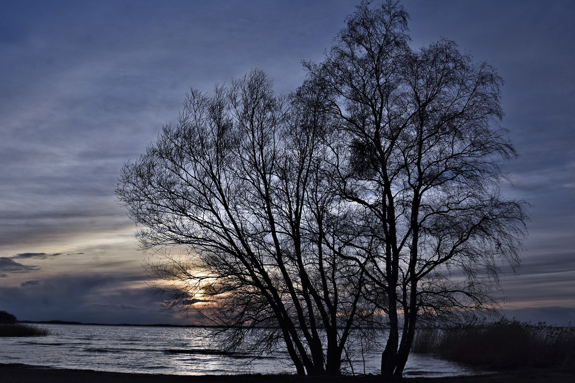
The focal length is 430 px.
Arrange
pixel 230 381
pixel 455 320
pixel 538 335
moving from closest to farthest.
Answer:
pixel 455 320
pixel 230 381
pixel 538 335

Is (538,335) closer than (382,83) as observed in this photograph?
No

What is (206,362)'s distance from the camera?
3209 cm

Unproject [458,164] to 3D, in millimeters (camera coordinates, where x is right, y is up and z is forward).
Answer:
(5405, 859, 13554)

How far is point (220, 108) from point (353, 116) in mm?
5014

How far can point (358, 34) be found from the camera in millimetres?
14793

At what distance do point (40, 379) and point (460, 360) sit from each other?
24121 mm

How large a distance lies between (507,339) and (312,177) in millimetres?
18105

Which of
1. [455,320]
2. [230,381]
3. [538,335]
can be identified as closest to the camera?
[455,320]

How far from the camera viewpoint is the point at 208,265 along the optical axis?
1511cm

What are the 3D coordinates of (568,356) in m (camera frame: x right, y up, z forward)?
(14.34, -8.42, 21.63)

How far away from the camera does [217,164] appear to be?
1590 cm

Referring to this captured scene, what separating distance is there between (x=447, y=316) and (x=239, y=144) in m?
9.26

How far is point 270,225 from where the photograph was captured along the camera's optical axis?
51.2 feet

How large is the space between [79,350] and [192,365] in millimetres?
17273

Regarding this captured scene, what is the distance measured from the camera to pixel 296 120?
53.5 feet

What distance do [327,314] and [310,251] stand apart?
2.45m

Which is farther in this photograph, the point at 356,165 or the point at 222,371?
the point at 222,371

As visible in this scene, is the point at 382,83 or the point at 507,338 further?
the point at 507,338

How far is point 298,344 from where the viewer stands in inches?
602

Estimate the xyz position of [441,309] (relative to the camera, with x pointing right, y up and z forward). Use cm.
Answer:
(484, -371, 1343)

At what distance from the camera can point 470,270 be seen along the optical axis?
1319 cm

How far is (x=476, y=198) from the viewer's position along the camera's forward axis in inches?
522
